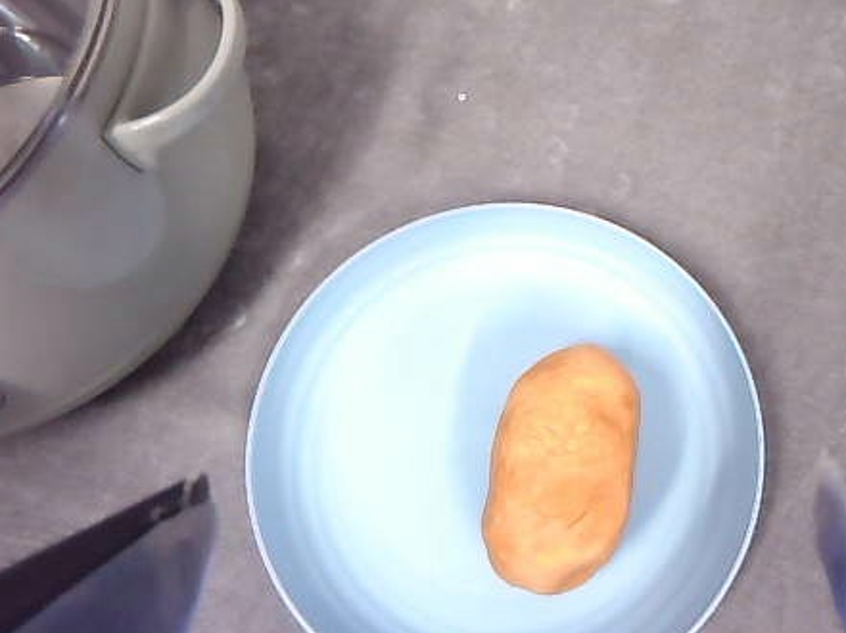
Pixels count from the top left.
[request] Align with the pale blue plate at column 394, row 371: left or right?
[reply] Left for the pale blue plate at column 394, row 371.
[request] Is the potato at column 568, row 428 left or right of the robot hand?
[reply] Should be right.
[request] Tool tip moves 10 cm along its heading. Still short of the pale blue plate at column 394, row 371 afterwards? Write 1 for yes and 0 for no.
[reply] 1
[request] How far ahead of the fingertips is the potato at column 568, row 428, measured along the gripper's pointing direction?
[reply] Close to 0.163 m.
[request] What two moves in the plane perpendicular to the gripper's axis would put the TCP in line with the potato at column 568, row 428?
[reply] It's 0.016 m right and 0.068 m down.
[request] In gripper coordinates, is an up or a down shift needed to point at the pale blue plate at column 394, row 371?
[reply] It's down in the gripper's frame.
